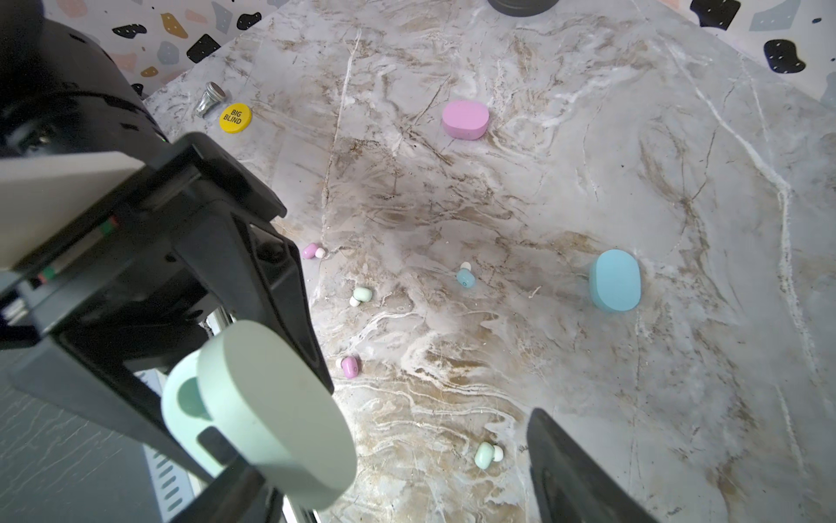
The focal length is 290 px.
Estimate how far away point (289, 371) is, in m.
0.100
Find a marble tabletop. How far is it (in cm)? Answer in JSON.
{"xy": [589, 159], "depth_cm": 35.8}
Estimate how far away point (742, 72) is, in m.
0.363
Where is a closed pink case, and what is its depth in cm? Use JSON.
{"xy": [466, 119], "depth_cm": 36.9}
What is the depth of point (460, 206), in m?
0.363
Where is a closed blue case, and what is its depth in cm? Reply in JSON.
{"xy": [615, 281], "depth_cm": 29.1}
